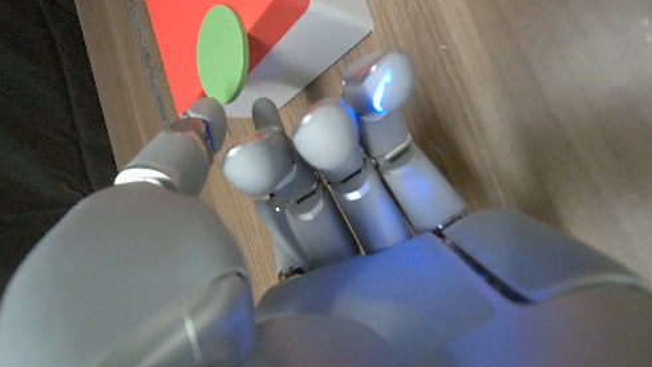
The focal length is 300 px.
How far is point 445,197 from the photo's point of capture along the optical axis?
0.315 feet

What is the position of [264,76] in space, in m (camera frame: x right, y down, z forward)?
(-0.040, -0.063, 0.187)

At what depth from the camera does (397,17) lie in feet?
0.588

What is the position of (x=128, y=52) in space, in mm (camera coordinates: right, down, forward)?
(-310, -188, 436)

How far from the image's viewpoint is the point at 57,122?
52.2cm

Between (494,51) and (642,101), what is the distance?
0.188 ft

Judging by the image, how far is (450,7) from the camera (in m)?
0.162

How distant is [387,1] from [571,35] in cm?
9.2

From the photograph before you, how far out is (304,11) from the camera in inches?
5.85

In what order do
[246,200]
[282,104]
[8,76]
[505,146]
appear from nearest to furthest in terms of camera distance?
1. [505,146]
2. [282,104]
3. [246,200]
4. [8,76]

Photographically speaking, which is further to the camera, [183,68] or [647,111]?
[183,68]

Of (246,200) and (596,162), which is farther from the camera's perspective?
(246,200)

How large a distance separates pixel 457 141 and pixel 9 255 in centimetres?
64.5

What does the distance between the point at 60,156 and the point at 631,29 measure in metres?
0.724

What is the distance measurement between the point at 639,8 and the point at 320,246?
148mm

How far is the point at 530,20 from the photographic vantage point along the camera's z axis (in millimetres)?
144

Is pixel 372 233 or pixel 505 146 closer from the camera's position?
pixel 372 233

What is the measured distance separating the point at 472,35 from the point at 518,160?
6.2 cm

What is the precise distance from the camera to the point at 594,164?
0.137 metres

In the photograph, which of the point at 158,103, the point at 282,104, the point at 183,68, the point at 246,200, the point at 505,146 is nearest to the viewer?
the point at 505,146

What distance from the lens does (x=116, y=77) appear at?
48.6 cm

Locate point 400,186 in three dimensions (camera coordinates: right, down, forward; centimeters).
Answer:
(2.3, 0.1, 9.7)

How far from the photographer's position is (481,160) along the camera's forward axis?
6.41 inches
